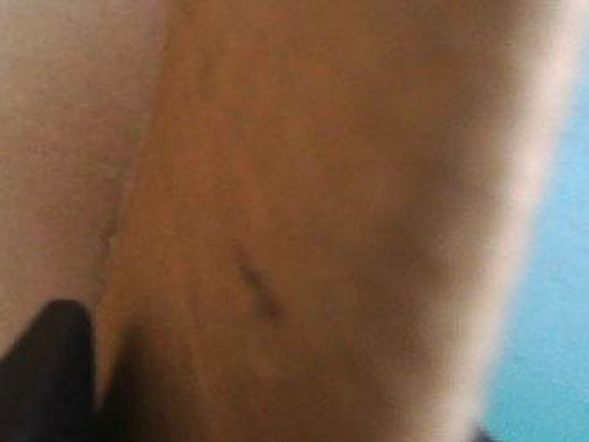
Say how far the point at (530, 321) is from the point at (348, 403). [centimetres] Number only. 9.8
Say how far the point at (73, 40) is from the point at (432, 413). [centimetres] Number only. 8.9
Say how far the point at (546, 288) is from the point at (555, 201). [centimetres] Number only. 1.6
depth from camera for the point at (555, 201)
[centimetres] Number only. 15.7
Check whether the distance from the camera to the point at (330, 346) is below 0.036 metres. no
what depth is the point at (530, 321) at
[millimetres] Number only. 165
